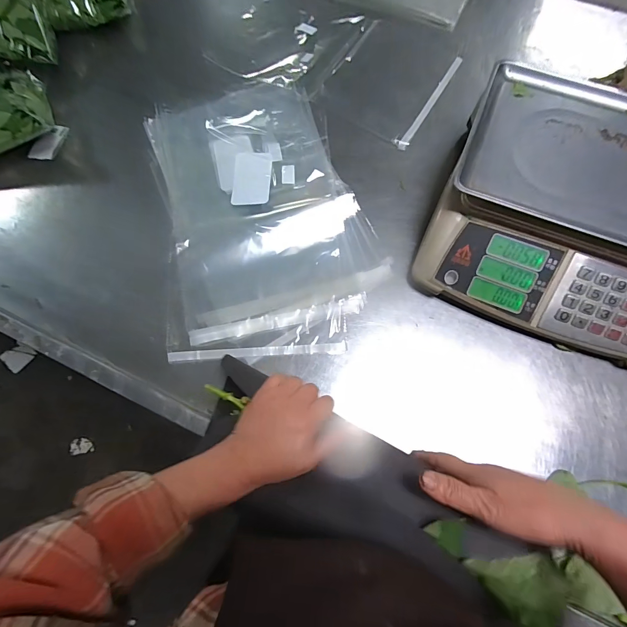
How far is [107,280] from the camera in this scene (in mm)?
538

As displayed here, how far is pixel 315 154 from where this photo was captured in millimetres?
569

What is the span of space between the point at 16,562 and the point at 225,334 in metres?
0.294

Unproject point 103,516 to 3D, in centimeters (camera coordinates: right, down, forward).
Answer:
(-15.5, 15.0, 25.9)

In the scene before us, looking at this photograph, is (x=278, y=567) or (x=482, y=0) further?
(x=482, y=0)

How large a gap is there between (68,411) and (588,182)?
5.430 ft

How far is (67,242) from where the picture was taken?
560 millimetres

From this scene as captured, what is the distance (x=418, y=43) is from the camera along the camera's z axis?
658 mm

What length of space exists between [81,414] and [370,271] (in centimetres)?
135.1

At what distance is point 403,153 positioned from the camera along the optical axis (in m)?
0.586

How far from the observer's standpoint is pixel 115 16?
2.130 feet

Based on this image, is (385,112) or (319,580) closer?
(319,580)

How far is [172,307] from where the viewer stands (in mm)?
494

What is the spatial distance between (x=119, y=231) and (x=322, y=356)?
381mm

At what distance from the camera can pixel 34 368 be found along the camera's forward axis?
1.291m

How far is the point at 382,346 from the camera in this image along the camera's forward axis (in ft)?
1.608

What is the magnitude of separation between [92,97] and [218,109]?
0.235 metres

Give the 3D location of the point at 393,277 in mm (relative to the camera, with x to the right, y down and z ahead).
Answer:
(119, -53, 522)

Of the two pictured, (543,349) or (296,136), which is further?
(296,136)

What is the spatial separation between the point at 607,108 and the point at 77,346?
2.570 feet

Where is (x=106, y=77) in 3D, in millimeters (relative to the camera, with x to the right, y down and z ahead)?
(-376, -429, 638)

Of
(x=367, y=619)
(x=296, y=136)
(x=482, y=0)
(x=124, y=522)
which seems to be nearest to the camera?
(x=367, y=619)

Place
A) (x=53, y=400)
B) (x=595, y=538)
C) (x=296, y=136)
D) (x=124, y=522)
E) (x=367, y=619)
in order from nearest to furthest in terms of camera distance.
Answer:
(x=367, y=619)
(x=595, y=538)
(x=124, y=522)
(x=296, y=136)
(x=53, y=400)
